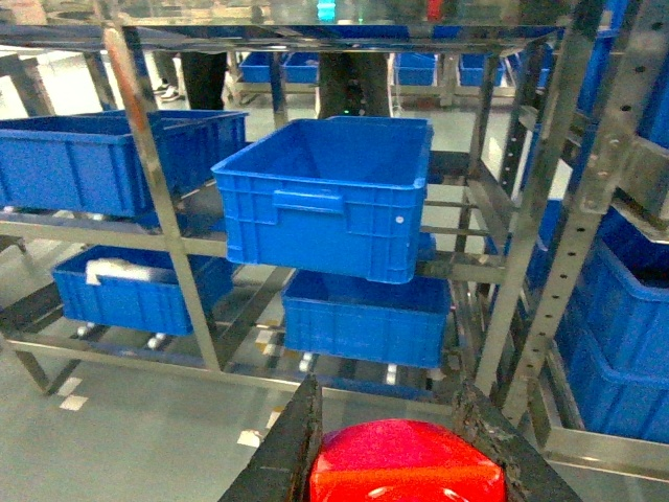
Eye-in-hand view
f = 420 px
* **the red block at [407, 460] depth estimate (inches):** 2.8
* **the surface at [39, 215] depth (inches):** 36.3
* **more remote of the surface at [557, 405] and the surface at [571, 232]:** surface at [557, 405]
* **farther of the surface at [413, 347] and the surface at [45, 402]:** surface at [45, 402]
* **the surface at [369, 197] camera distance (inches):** 23.5
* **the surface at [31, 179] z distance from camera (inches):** 35.7
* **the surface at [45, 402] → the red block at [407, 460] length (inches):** 63.8
